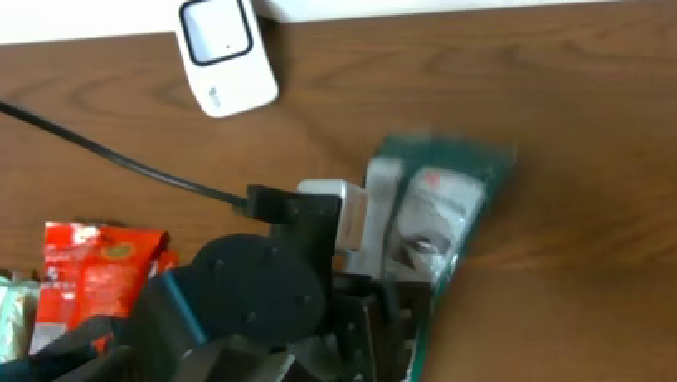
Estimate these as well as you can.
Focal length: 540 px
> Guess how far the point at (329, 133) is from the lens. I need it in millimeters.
It's roughly 612 mm from the lens.
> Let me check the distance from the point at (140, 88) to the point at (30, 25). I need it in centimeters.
I get 18.7 cm.
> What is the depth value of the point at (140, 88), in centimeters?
Estimated at 69.6 cm.
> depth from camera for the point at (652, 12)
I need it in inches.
Close to 24.1 in.
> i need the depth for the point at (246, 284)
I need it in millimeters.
217 mm, roughly.
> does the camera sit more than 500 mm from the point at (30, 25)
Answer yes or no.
Yes
